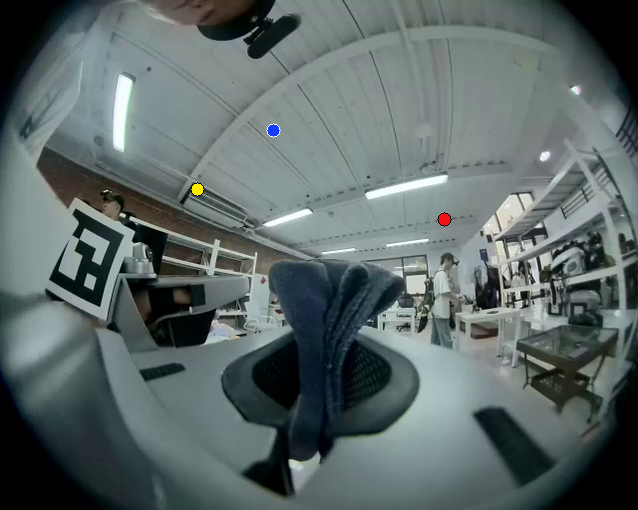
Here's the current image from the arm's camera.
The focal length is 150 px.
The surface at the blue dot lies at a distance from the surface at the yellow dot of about 6.0 ft.
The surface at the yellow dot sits 7.0 ft from the camera.
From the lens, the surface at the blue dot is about 4.9 ft away.
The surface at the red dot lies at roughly 10.6 ft from the camera.
